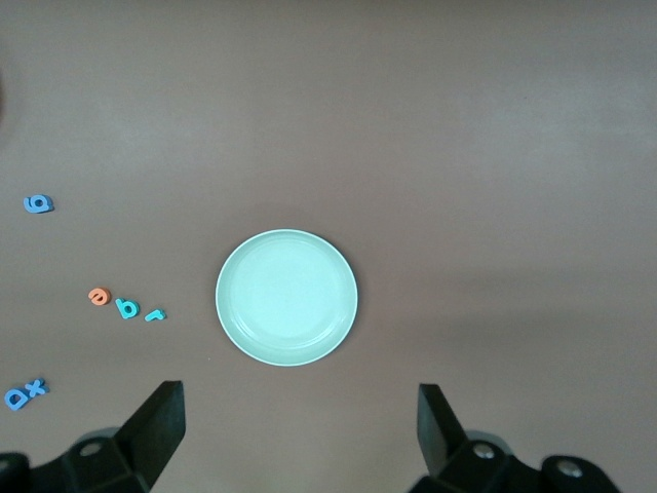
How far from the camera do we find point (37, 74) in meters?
0.53

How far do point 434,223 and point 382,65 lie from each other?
22.7cm

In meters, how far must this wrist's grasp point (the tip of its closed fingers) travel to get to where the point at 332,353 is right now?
0.44

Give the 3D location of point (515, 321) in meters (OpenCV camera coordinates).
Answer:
(0.274, 0.110, 0.587)

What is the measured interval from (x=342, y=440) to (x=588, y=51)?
0.66 meters

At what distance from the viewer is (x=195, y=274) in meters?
0.57

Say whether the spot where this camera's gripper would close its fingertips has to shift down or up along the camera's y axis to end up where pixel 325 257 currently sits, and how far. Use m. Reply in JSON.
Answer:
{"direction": "up", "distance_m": 0.047}

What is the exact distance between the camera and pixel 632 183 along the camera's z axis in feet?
1.83

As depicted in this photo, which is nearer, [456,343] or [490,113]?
[490,113]

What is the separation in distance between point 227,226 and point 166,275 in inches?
4.56

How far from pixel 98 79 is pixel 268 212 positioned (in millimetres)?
290

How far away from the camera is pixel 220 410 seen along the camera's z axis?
0.61 meters

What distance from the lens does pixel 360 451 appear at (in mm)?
616

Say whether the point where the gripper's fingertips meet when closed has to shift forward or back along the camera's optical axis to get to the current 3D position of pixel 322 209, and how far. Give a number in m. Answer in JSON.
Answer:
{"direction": "forward", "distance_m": 0.397}

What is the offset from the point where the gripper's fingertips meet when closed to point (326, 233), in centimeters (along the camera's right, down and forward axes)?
(0.5, -8.0, 40.2)

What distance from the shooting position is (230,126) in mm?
543

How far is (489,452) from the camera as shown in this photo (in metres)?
0.10

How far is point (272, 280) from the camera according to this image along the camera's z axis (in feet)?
1.87

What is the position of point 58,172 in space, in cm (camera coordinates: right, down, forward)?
(-38.2, -10.6, 55.1)

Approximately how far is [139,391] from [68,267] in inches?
8.36

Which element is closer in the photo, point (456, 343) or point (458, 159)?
point (458, 159)

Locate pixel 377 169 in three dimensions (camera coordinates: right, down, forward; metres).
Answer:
(0.064, -0.109, 0.553)

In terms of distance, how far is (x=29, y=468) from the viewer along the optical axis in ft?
0.36

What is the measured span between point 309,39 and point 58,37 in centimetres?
33.5
